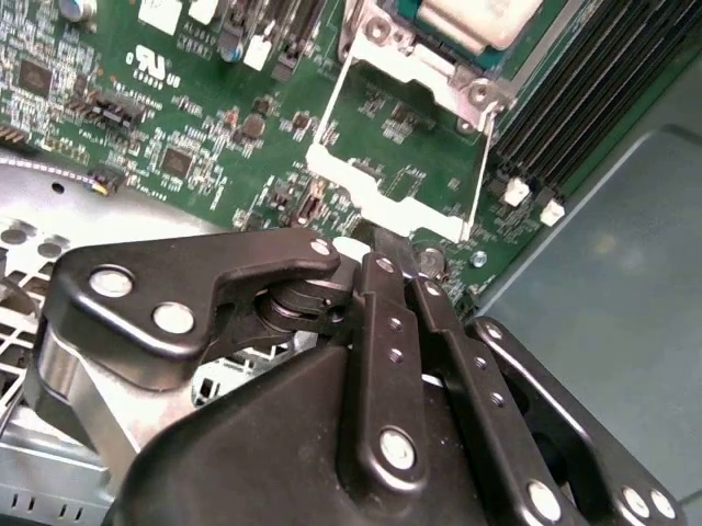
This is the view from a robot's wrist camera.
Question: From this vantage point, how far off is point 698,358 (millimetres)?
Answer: About 126 mm.

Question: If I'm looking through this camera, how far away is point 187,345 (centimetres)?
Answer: About 6.7 cm.

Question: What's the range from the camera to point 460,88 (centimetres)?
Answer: About 16.7 cm.

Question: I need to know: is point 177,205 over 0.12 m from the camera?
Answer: Yes.

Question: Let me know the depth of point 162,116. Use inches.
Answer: About 6.9 in.

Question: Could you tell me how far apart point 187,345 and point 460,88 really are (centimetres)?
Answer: About 14.5 cm.

